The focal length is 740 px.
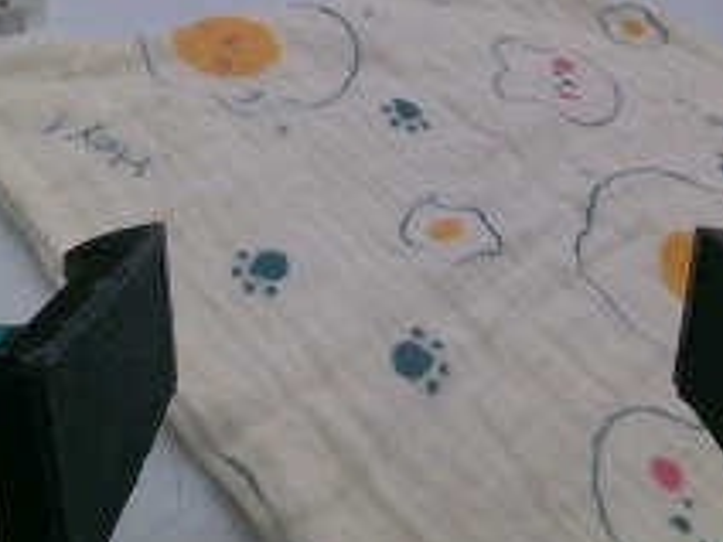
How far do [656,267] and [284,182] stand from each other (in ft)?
0.37

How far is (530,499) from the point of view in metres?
0.16

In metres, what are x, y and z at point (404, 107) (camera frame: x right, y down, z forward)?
(0.014, -0.056, 0.250)

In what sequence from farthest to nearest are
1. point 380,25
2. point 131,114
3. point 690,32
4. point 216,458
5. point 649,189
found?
point 690,32 > point 380,25 > point 649,189 > point 131,114 > point 216,458

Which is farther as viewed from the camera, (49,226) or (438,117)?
(438,117)

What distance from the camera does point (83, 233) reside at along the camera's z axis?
188 mm

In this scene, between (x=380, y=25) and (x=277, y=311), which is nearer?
(x=277, y=311)

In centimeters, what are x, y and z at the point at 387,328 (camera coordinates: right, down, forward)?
(0.6, 1.4, 18.5)

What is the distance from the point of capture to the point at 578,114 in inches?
10.56

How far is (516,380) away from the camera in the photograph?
183 millimetres

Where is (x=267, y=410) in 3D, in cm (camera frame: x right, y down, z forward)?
(-2.1, 3.1, 16.4)

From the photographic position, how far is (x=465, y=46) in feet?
0.94

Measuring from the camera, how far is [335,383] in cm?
17.2

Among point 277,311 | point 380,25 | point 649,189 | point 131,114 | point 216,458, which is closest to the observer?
point 216,458

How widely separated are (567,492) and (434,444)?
0.03 meters

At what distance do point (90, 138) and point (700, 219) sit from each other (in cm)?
19.2

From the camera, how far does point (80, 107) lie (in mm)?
221

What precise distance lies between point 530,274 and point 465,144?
5.7cm

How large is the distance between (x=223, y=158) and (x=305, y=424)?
9.0 cm

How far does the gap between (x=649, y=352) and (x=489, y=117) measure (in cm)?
10.1

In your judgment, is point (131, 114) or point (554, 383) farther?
point (131, 114)

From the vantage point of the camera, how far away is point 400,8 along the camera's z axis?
29.6 cm

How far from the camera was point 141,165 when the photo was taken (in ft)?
0.68
